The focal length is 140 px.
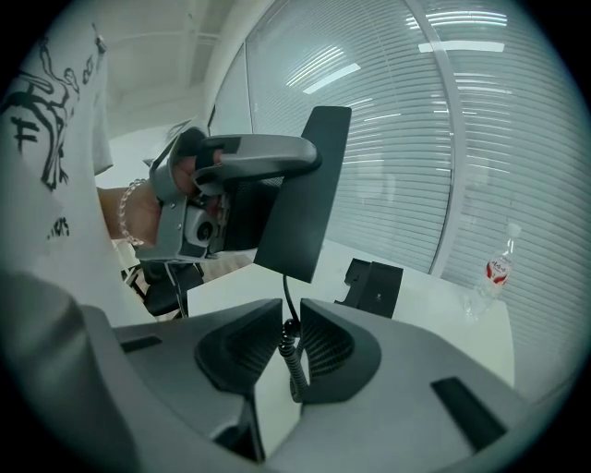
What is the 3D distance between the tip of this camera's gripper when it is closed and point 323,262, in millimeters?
395

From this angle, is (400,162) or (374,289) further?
(400,162)

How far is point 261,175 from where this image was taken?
12.4 cm

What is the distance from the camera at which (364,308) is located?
227 millimetres

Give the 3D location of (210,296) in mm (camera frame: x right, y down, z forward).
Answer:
(-264, 193, 366)

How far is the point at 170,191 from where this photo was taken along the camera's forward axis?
0.349 ft

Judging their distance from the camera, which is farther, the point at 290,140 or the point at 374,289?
the point at 374,289

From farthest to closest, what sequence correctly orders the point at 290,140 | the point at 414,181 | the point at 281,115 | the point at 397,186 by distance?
the point at 281,115 > the point at 397,186 > the point at 414,181 > the point at 290,140

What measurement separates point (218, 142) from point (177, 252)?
0.113m

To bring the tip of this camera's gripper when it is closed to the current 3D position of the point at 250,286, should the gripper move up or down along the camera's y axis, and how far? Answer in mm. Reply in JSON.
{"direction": "down", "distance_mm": 113}

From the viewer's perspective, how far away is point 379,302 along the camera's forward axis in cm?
22.3

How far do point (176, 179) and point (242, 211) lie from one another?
7.5 cm

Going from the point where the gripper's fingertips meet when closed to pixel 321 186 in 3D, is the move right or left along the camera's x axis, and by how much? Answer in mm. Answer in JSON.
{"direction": "right", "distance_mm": 29}

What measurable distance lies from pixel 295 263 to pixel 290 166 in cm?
8.4

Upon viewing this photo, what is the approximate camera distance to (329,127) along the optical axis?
0.421 ft

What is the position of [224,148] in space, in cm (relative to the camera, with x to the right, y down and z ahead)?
(-6.7, -8.0, 11.2)

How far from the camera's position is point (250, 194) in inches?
5.64

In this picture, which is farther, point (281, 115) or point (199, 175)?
point (281, 115)

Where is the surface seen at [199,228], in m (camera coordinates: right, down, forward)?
(-0.092, -0.004, 0.116)

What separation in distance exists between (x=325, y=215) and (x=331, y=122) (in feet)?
0.367

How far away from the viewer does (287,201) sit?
12.0 centimetres

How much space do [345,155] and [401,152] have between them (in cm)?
20.2

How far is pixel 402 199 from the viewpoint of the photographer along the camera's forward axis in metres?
0.382

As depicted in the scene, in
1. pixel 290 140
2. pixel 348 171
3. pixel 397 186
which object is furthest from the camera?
pixel 348 171

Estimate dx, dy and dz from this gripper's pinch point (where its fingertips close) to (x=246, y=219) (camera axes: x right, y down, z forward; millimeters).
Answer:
(-47, -68, 39)

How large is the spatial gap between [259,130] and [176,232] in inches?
39.36

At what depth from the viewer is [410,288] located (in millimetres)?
309
